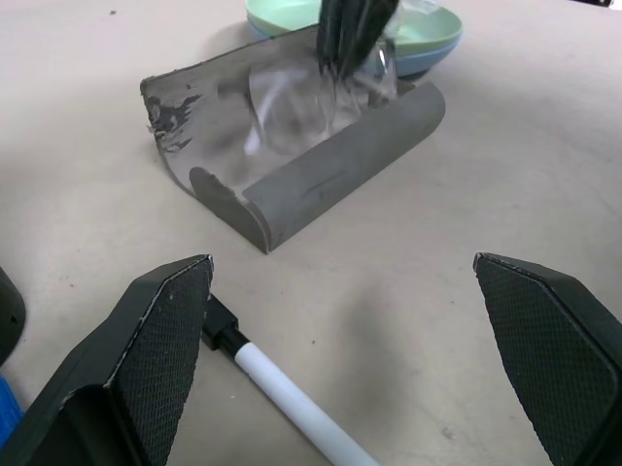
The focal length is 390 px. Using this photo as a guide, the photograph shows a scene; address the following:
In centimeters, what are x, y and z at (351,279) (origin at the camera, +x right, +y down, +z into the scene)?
(1.7, 1.9, 16.3)

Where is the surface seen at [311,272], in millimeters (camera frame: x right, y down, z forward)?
(0, 16, 165)

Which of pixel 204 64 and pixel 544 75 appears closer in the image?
pixel 204 64

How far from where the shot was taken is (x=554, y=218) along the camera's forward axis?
19.6 centimetres

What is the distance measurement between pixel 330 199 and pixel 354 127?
0.043 metres

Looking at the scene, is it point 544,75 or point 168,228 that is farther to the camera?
point 544,75

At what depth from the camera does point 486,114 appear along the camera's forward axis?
26.1cm

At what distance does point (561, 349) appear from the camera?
0.216 feet

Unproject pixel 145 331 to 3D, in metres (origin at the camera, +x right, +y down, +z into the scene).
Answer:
(-0.028, 0.016, 0.064)

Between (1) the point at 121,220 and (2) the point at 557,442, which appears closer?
(2) the point at 557,442

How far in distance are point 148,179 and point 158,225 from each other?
0.123 feet

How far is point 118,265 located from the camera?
0.539ft

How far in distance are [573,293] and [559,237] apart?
138 millimetres

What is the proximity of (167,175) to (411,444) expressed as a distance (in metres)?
0.171

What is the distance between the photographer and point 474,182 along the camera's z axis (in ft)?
0.695

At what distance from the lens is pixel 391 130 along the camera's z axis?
0.208 metres

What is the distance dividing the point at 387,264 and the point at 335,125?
0.298 ft

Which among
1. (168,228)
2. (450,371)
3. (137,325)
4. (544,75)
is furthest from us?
(544,75)

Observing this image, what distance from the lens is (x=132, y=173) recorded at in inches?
8.16

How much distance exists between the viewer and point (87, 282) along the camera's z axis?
15.8 cm

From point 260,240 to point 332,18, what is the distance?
0.118 m

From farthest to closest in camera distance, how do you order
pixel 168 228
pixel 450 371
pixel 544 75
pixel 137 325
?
pixel 544 75
pixel 168 228
pixel 450 371
pixel 137 325

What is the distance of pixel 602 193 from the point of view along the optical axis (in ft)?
0.697
